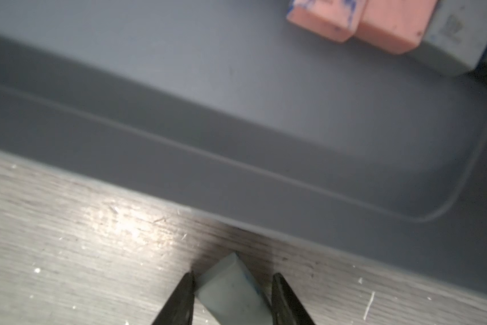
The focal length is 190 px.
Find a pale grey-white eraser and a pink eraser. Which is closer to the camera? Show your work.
Pale grey-white eraser: pixel (230, 294), depth ≈ 8.5 cm
Pink eraser: pixel (330, 18), depth ≈ 6.5 cm
Compare the depths: 6.5 < 8.5
Closer: pink eraser
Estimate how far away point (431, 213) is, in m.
0.090
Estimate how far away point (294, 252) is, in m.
0.095
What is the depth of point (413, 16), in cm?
6.6
